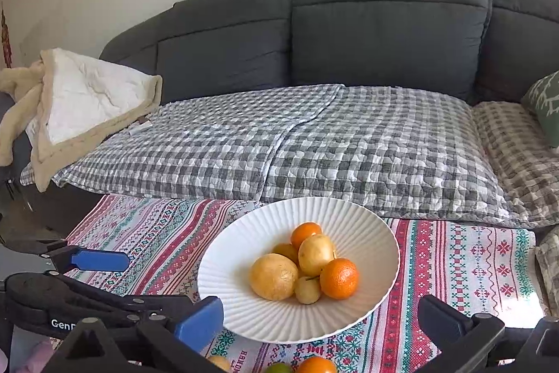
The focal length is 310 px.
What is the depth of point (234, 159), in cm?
48.9
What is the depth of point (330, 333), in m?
0.237
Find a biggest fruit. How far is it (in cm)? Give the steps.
Pixel: (272, 277)
Opposite edges: (267, 299), (279, 254)
Span in the image = √((279 - 267)² + (299 - 254)²) = 47 px
Physical span ≈ 4.7 cm
Depth = focal length · physical span / span in the image = 310 · 4.7 / 47 = 31.0 cm
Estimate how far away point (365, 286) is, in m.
0.293
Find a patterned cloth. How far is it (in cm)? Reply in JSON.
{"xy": [481, 269], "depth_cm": 31.2}
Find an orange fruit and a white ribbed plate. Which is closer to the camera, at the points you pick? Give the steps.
Orange fruit: at (339, 277), depth ≈ 27.6 cm
White ribbed plate: at (360, 237), depth ≈ 34.7 cm
Compare the depths: 27.6 < 34.7
Answer: orange fruit
